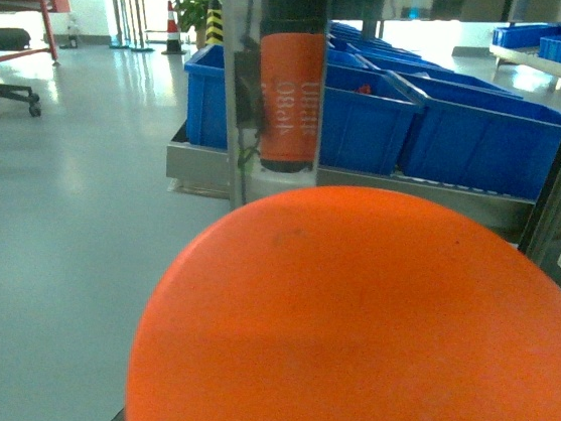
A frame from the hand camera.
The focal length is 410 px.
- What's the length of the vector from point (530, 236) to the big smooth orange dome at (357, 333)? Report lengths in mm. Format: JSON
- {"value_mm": 958}
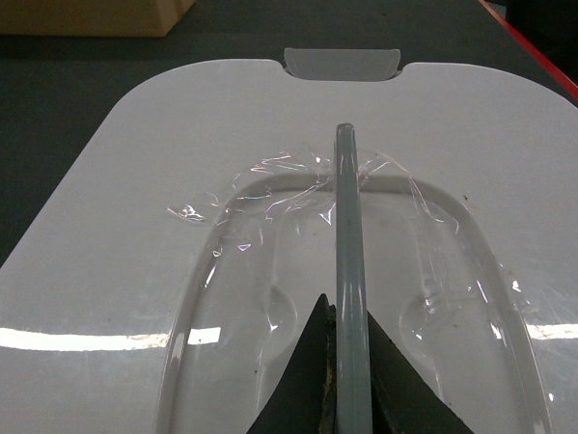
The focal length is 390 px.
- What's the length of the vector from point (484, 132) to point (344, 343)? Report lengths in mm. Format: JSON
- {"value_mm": 144}
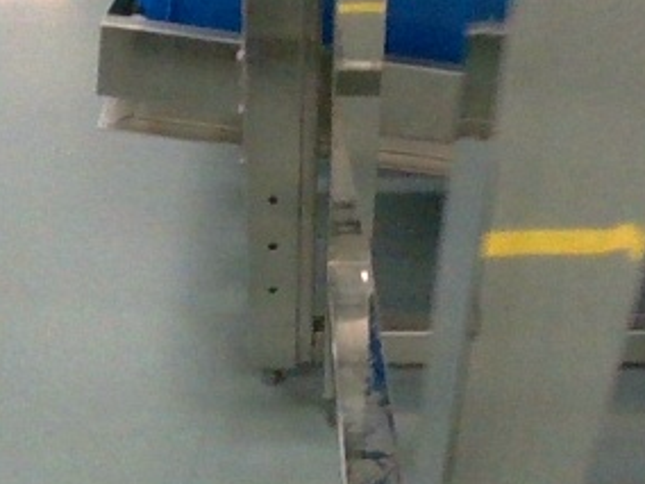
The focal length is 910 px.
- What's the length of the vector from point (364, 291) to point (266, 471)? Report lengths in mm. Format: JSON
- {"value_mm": 213}
